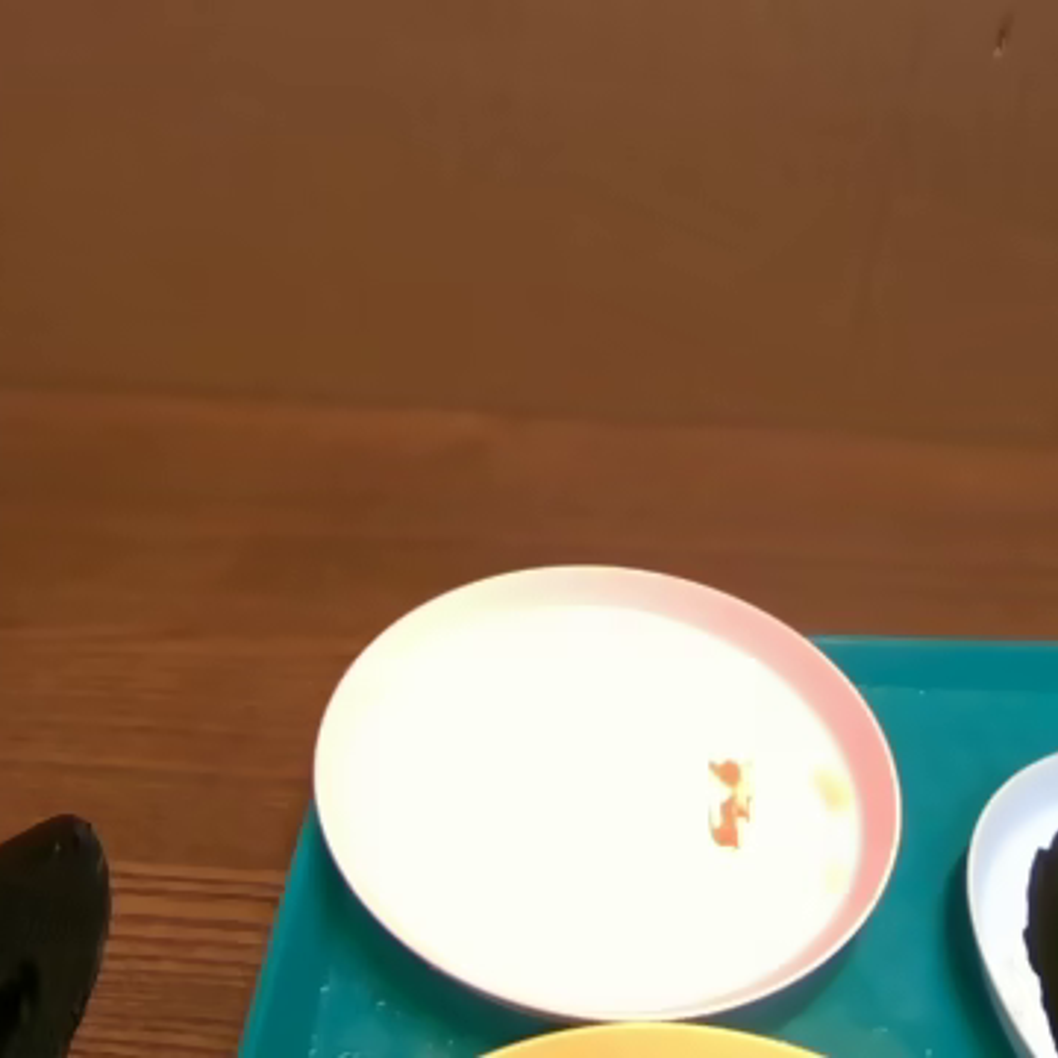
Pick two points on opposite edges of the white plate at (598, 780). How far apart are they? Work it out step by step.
Real size ~ 18.3 cm
Opposite edges: (315, 793), (900, 793)
Size in the image = 900 - 315 = 585 px
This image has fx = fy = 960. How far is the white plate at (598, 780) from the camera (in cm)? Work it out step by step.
Depth = focal length * real size / size in the image = 960 * 18.3 / 585 = 30.0 cm
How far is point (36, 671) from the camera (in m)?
0.373
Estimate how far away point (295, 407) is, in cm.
60.4
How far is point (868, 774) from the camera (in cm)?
31.4
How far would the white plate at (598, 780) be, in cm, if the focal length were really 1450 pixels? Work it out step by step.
Depth = focal length * real size / size in the image = 1450 * 18.3 / 585 = 45.4 cm
